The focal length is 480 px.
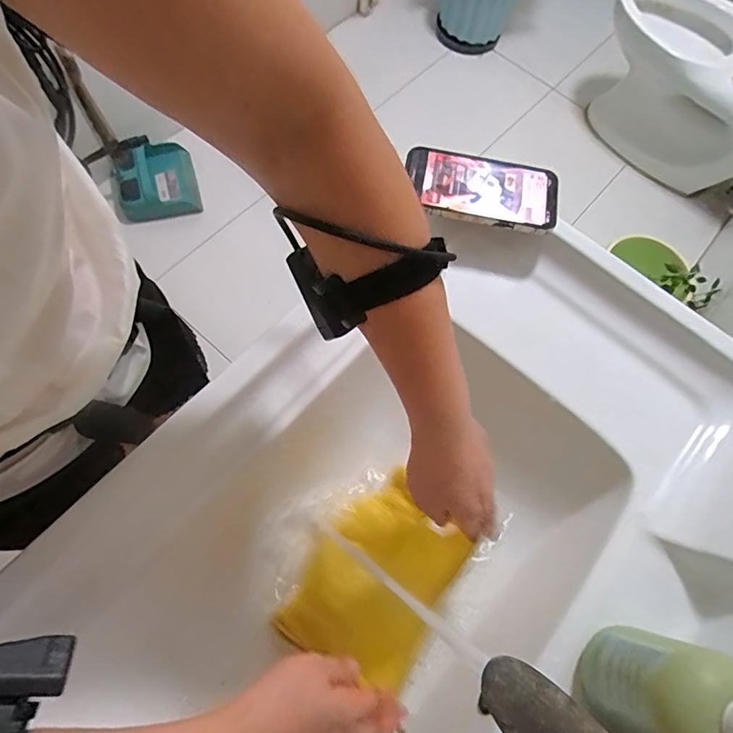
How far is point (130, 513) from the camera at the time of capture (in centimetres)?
40.8

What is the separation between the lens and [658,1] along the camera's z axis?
1.363 meters

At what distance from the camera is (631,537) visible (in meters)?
0.434

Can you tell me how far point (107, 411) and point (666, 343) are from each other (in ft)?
1.711

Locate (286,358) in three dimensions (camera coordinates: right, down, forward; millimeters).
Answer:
(-74, -8, 440)

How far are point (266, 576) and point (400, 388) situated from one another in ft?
0.935

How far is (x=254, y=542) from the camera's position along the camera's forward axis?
474mm

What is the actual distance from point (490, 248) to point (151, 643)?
495 mm

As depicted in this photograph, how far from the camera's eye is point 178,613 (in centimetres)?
43.0

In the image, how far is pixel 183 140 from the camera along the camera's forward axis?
137.6cm

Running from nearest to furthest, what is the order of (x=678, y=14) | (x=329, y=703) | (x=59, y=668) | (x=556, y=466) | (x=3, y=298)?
(x=3, y=298) < (x=59, y=668) < (x=329, y=703) < (x=556, y=466) < (x=678, y=14)

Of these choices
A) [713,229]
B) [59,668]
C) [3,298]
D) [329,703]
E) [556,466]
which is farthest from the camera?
[713,229]

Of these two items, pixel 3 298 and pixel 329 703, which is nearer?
pixel 3 298

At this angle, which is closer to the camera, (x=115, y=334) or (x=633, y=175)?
(x=115, y=334)

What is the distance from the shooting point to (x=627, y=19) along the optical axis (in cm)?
135.6

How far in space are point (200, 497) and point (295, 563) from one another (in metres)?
0.130

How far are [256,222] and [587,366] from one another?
0.904 meters

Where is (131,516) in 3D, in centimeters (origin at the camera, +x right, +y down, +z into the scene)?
(-20.2, 12.8, 40.8)

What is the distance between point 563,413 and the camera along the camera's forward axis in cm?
46.8

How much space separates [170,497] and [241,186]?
1200 mm

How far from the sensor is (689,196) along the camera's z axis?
1515 mm

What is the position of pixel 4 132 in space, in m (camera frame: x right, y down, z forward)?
(-0.128, -0.083, 0.168)

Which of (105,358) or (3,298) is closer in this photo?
(3,298)
